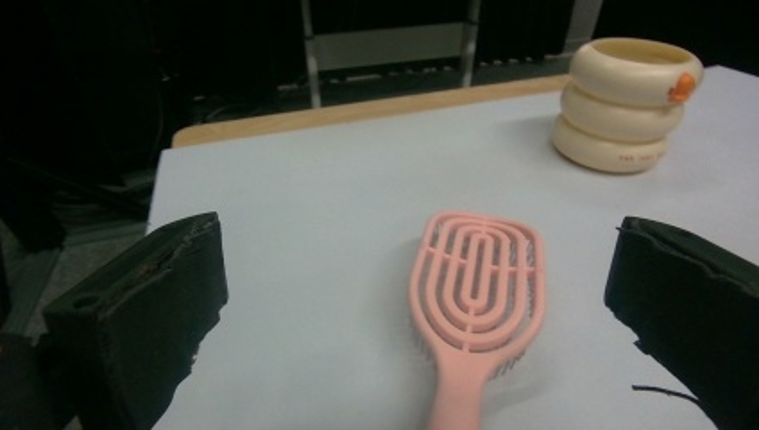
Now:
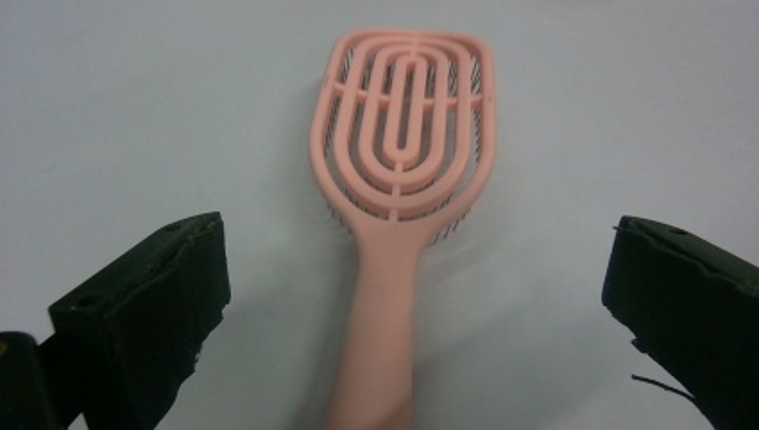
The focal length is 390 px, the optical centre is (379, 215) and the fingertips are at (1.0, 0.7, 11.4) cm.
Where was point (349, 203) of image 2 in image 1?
[434, 333]
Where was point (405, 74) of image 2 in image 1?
[477, 246]
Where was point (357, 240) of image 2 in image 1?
[437, 362]
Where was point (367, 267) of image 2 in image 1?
[444, 384]
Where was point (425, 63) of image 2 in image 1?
[492, 240]
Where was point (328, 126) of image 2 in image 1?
[422, 276]
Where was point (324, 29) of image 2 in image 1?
[415, 206]
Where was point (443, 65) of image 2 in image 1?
[505, 242]
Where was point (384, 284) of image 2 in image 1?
[457, 398]
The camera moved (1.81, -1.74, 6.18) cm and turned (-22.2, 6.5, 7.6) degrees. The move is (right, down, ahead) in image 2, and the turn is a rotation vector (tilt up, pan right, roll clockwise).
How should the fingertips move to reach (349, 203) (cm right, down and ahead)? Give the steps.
Match in image 1: (434, 333)
Lens distortion: small
With the camera's turn undone = (434, 333) rotated by (22.2, -6.5, -7.6) degrees = (392, 173)
Disparity in x = 392 - 349 = 43 px
Pixels from centre = 392 - 379 = 13 px
Depth = (focal length * move right - pixels from centre * move ahead) / disparity = (390 * 1.81 - 13 * 6.18) / 43 = (705.9 - 80.34) / 43 = 625.56 / 43 = 14.5 cm
Right of the camera = (x - centre x) * depth / focal length = (349 - 379) * 14.5 / 390 = -1.1 cm
Down from the camera = (y - centre y) * depth / focal length = (203 - 215) * 14.5 / 390 = -0.4 cm
Offset = (right, down, depth) - fingertips = (-1.1, -0.4, 14.5) - (1.0, 0.7, 11.4) = (-2.1, -1.1, 3.1) cm
Would closing now pinch that exact spot? no
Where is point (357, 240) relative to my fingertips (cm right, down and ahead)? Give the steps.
Match in image 1: (437, 362)
Lens distortion: small
With the camera's turn undone = (437, 362) rotated by (22.2, -6.5, -7.6) degrees = (398, 199)
Disparity in x = 398 - 357 = 41 px
Pixels from centre = 398 - 379 = 19 px
Depth = (focal length * move right - pixels from centre * move ahead) / disparity = (390 * 1.81 - 19 * 6.18) / 41 = (705.9 - 117.42) / 41 = 588.48 / 41 = 14.4 cm
Right of the camera = (x - centre x) * depth / focal length = (357 - 379) * 14.4 / 390 = -0.8 cm
Down from the camera = (y - centre y) * depth / focal length = (240 - 215) * 14.4 / 390 = 0.9 cm
Offset = (right, down, depth) - fingertips = (-0.8, 0.9, 14.4) - (1.0, 0.7, 11.4) = (-1.8, 0.2, 3.0) cm
Would closing now pinch that exact spot? no
